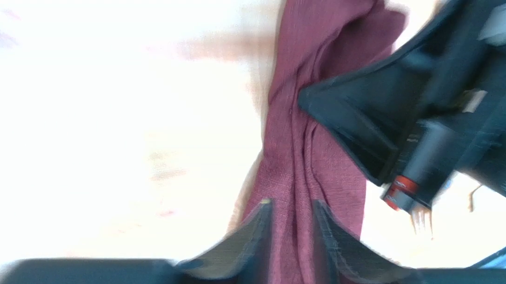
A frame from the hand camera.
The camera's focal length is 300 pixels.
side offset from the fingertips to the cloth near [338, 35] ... 2.9 cm to the right
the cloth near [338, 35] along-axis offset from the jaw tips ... 11.2 cm
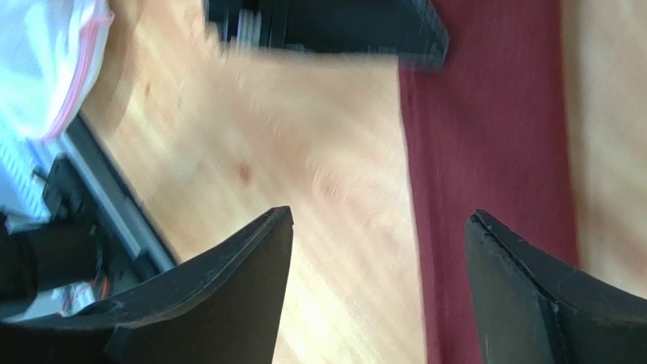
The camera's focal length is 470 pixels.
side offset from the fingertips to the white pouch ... 28.9 cm to the left
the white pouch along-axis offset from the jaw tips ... 25.0 cm
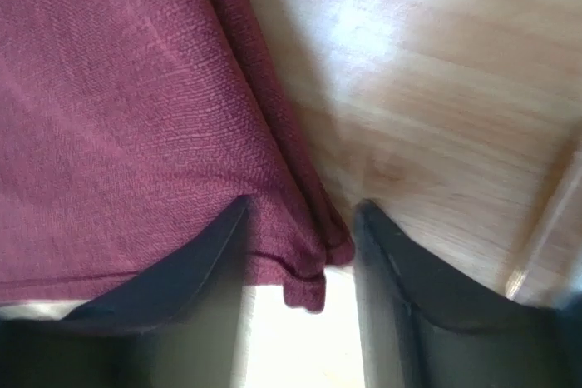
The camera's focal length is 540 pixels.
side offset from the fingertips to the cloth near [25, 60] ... 9.6 cm to the left
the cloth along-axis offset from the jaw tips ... 5.8 cm
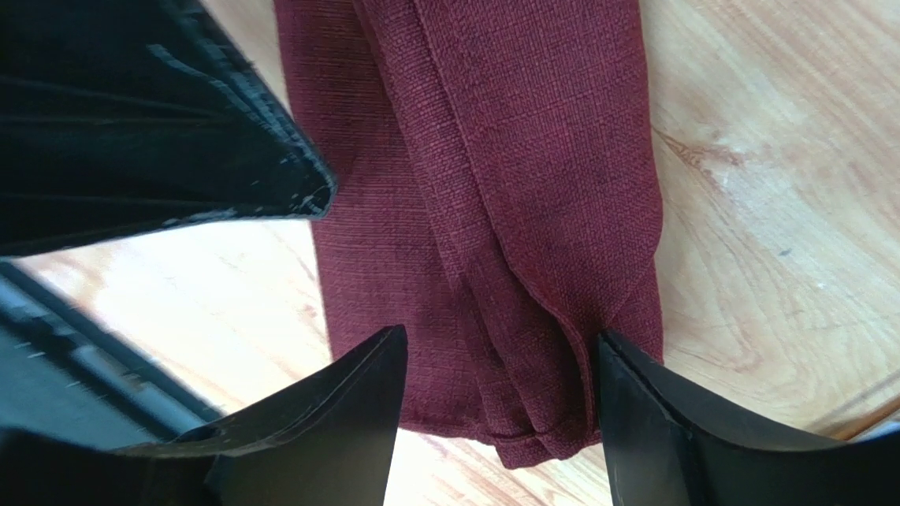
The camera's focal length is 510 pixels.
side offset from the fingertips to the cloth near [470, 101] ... 0.6 cm to the left
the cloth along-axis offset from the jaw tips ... 3.7 cm
